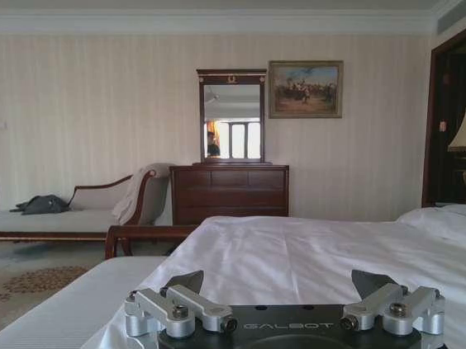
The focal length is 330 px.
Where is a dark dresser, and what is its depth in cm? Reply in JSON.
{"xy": [230, 191], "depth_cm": 314.6}
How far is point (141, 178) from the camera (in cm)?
286.9
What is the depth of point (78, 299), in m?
1.15
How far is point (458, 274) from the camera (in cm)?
86.2
